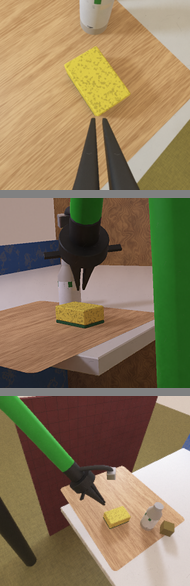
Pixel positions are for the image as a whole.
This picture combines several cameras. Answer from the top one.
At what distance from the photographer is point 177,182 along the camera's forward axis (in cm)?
99.3

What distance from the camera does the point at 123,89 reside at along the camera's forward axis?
0.546ft

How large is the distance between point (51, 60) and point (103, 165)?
0.190 meters

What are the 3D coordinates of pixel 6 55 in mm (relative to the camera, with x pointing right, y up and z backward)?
(-153, 68, -192)

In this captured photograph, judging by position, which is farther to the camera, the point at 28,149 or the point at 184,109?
the point at 184,109

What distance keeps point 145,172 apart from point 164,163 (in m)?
1.045

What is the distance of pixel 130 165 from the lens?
0.607 ft

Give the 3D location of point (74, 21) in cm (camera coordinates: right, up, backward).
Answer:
(-3.8, 13.6, -21.7)

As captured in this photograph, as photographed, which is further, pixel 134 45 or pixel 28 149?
pixel 134 45

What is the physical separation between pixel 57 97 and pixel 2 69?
105 millimetres

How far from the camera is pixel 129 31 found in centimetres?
22.5

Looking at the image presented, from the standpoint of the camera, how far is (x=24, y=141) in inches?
6.82

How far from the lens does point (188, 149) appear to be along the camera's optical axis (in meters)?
1.050

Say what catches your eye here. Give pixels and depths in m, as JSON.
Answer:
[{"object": "sponge", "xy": [96, 81], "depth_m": 0.164}]

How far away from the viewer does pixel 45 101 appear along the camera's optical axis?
0.187m

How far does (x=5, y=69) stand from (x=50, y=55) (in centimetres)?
7.8

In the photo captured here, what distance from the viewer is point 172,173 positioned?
3.282 ft
